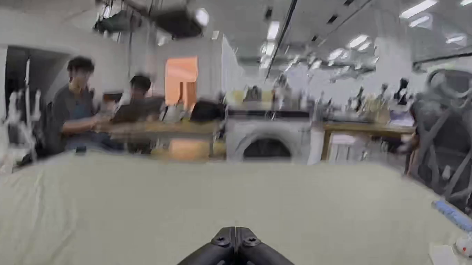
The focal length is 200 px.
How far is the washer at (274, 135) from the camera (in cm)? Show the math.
Actual size ≈ 58.4 cm
Endpoints: (225, 134), (310, 137)
Size in the image = √((310 − 225)² + (137 − 134)²) = 85 px
Distance = focal length × actual size / size in the image = 200 × 58.4 / 85 = 137.4 cm
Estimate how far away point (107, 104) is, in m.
4.17
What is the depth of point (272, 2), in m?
6.37
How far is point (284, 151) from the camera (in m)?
1.36
